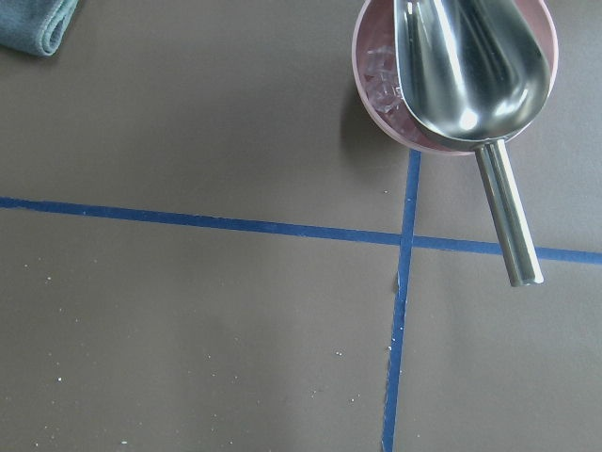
Q1. How far into the scene is the surface at (x=222, y=401), counting from the camera?
A1. The depth of the surface at (x=222, y=401) is 383 millimetres.

Q2. Report the point-to-point distance between the surface at (x=442, y=190) and the surface at (x=524, y=391).
A2. Straight-line distance, the surface at (x=442, y=190) to the surface at (x=524, y=391): 189 millimetres.

Q3. From where this photo was taken, how far away is the surface at (x=524, y=391)?
A3. The depth at the surface at (x=524, y=391) is 378 millimetres.

Q4. The surface at (x=5, y=360) closer than 280 millimetres to the lens? Answer yes or no.
A4. No.

Q5. need distance the surface at (x=106, y=427) to the surface at (x=5, y=360)
A5. In the real scene, the surface at (x=106, y=427) and the surface at (x=5, y=360) are separated by 109 millimetres, point to point.

